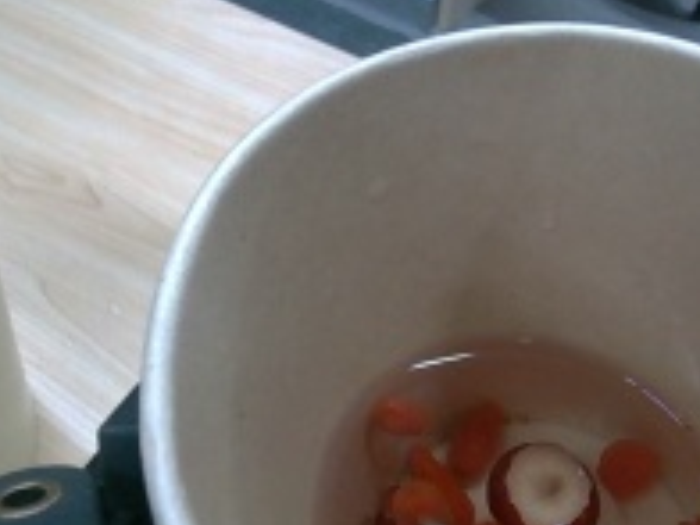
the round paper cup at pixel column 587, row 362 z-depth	135 millimeters.
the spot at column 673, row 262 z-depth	109 millimeters.
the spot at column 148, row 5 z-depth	512 millimeters.
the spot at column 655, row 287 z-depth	114 millimeters.
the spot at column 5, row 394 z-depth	260 millimeters.
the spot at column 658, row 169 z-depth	100 millimeters.
